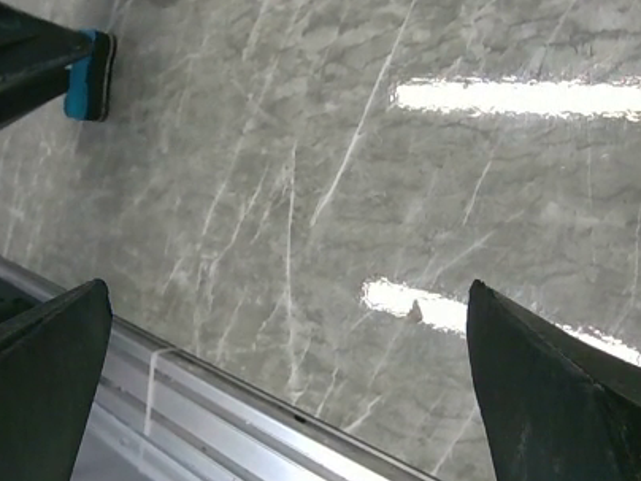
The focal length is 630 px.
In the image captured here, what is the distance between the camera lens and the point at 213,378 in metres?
0.41

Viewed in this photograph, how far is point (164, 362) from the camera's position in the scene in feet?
1.45

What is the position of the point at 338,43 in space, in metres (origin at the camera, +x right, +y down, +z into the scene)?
(0.010, -0.106, 0.333)

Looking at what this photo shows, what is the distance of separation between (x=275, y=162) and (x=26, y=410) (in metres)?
0.27

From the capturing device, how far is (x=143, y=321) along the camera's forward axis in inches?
18.23

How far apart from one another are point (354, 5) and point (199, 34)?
136 mm

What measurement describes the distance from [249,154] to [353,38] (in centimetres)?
9.8

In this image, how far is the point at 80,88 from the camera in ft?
1.61

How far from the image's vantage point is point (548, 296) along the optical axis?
25.9 cm

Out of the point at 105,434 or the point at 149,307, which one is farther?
the point at 105,434

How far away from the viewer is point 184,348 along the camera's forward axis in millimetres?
428

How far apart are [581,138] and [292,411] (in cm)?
21.3

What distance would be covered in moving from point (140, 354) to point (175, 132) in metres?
0.17

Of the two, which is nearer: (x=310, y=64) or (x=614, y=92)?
(x=614, y=92)

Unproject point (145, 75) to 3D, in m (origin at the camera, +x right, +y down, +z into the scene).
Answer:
(-0.132, -0.124, 0.460)

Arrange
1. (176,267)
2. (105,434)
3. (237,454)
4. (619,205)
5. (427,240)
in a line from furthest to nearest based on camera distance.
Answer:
(105,434) → (176,267) → (237,454) → (427,240) → (619,205)

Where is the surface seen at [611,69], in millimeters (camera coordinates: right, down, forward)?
(113, -67, 241)

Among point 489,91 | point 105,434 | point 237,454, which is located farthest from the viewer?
point 105,434

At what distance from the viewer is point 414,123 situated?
0.30 m

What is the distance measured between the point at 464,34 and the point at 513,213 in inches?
3.37

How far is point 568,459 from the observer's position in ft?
0.30

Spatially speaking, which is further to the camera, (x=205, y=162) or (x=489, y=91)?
(x=205, y=162)

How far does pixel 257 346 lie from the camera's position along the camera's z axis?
1.241ft
